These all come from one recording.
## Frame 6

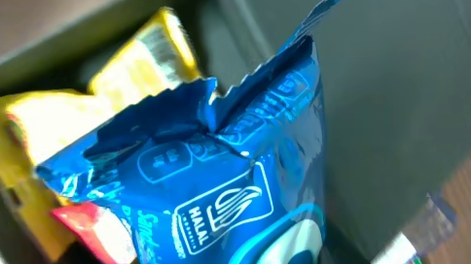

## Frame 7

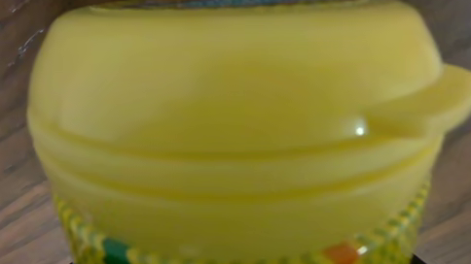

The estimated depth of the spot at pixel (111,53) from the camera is 0.08 m.
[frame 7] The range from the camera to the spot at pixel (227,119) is 0.08 m.
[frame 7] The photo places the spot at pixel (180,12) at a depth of 0.07 m.
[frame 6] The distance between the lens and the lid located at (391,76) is 0.20 m.
